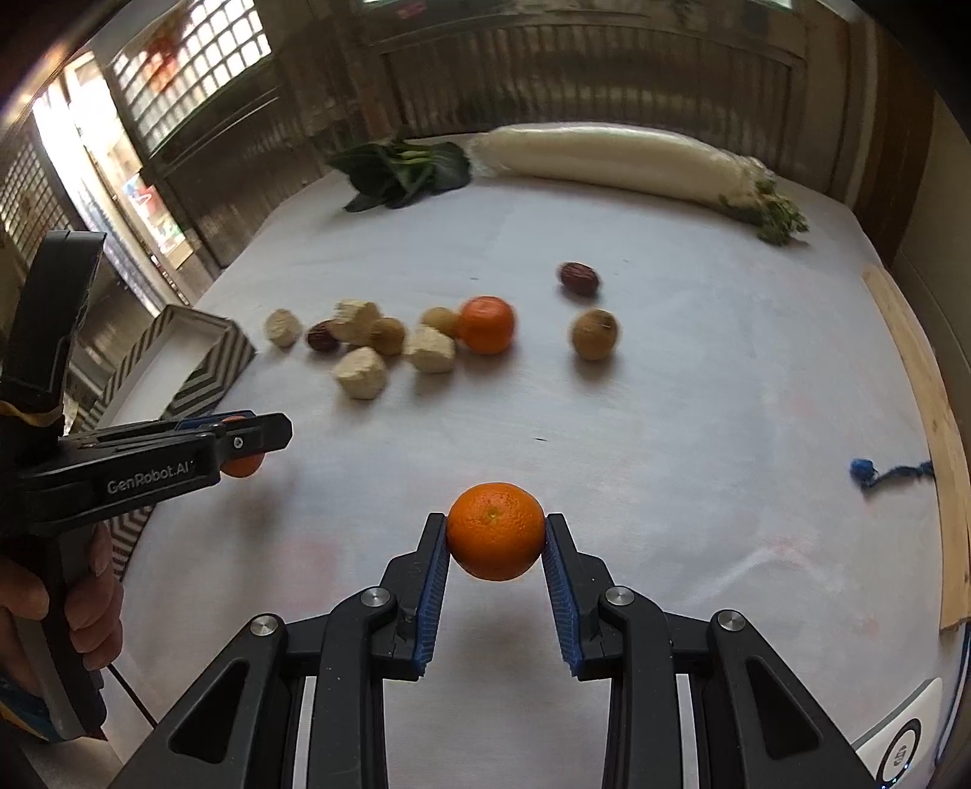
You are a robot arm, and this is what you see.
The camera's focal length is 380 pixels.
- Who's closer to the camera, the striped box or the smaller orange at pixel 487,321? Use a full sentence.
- When the striped box and the smaller orange at pixel 487,321 are compared by distance to the camera, the closer is the smaller orange.
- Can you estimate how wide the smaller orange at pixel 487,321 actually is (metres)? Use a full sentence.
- The breadth of the smaller orange at pixel 487,321 is about 0.031 m.
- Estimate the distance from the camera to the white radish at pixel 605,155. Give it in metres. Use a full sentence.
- From where the picture was taken, the white radish at pixel 605,155 is about 0.266 m away.
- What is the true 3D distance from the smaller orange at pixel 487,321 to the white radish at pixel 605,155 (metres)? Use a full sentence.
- The distance from the smaller orange at pixel 487,321 to the white radish at pixel 605,155 is 0.238 m.
